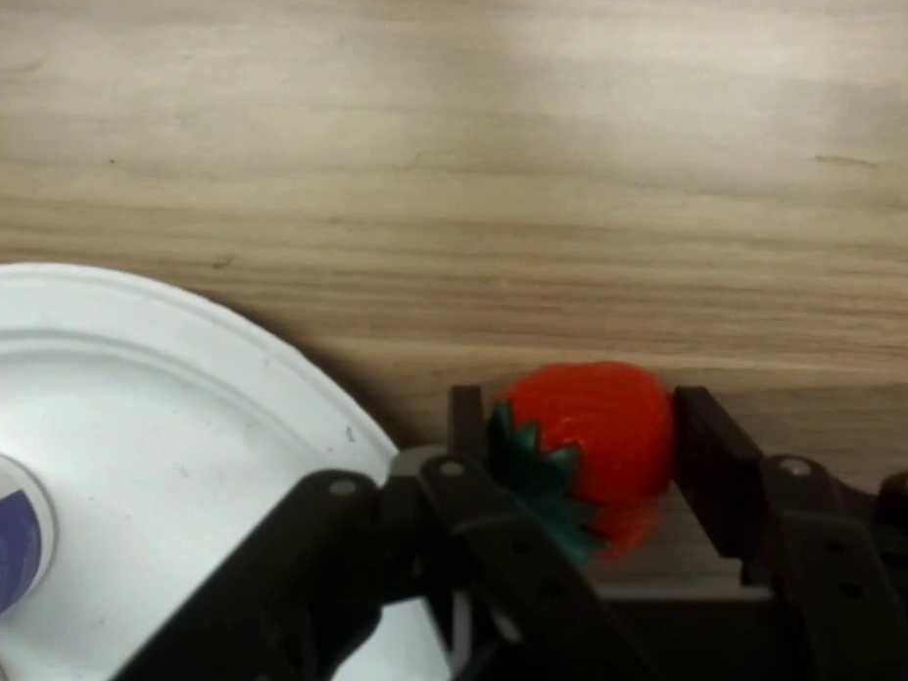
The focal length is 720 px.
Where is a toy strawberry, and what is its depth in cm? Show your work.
Position in the image: (584, 414)
Opposite edges: (577, 363), (586, 559)
Span in pixels = sqrt((586 - 577)**2 + (559 - 363)**2) = 196 px
True span ~ 4.3 cm
Depth = focal length * true span / span in pixels = 720 * 4.3 / 196 = 15.8 cm
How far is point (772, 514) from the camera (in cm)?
10.7
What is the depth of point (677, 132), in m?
0.178
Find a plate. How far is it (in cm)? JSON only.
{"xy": [78, 368], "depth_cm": 18.7}
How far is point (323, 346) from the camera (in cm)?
19.1
